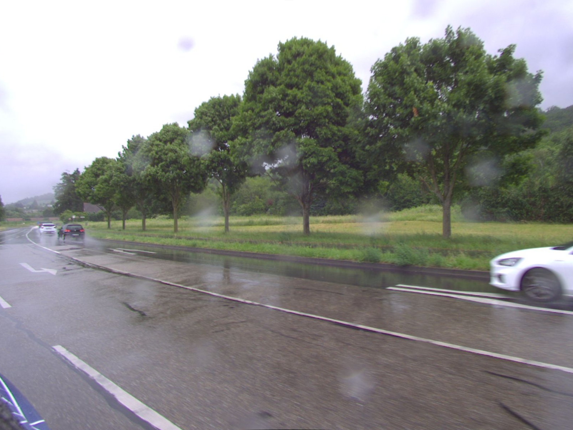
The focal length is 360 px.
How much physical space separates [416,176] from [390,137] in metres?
4.34

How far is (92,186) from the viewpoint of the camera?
5677 cm

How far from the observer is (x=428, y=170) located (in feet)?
69.4

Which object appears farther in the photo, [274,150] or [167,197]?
[167,197]

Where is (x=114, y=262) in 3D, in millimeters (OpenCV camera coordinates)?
(-6934, 1867, 14488)

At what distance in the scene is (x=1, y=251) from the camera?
20.6m

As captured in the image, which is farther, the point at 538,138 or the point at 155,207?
the point at 155,207

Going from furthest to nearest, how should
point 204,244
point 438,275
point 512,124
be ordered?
point 204,244 → point 512,124 → point 438,275

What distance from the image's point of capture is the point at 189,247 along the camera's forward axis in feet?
68.9

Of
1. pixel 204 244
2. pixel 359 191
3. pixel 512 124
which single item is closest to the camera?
pixel 512 124

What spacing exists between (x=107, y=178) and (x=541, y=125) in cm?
4979

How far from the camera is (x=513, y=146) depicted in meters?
16.4

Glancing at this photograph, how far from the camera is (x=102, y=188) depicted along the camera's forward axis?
4953cm

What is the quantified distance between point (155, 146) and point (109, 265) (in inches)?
1004

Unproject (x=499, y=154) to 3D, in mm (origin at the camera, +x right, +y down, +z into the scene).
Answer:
(11096, -3048, 18453)

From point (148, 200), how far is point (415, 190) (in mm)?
51358

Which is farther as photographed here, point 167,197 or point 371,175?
point 167,197

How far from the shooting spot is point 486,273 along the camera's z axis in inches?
390

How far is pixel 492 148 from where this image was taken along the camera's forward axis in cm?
1835

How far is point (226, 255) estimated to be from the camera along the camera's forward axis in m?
18.1

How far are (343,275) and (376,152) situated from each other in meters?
7.24

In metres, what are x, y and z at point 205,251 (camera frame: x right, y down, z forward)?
(-4.46, 1.91, 19.65)

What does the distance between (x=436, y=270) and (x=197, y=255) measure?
13.7 meters
